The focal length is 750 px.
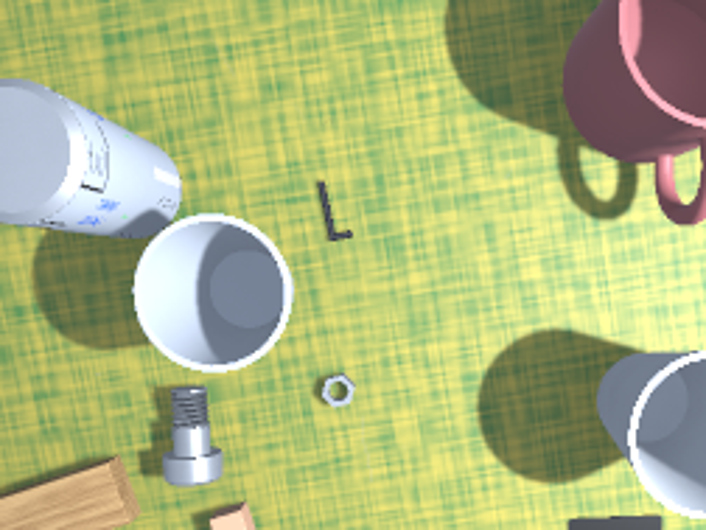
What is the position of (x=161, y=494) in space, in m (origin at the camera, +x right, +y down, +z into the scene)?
(-0.108, 0.130, 0.418)

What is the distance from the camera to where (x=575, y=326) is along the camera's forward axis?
407 mm

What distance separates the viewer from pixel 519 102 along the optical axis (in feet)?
1.345

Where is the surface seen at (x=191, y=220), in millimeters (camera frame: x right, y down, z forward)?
(-69, -18, 332)

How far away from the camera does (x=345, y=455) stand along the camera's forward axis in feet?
1.355

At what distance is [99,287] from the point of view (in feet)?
1.381

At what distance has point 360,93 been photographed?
415 mm

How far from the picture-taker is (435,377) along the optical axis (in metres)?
0.411

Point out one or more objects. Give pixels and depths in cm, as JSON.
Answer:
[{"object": "hex key", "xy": [329, 217], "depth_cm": 41.1}, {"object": "bolt", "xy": [191, 441], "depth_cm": 39.2}, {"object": "cup", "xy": [214, 293], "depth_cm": 41.4}, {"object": "nut", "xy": [331, 399], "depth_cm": 40.5}, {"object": "can", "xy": [57, 164], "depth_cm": 28.6}, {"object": "cube", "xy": [233, 525], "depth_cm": 39.8}]

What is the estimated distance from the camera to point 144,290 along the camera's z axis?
0.336m

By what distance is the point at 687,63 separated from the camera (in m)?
0.401
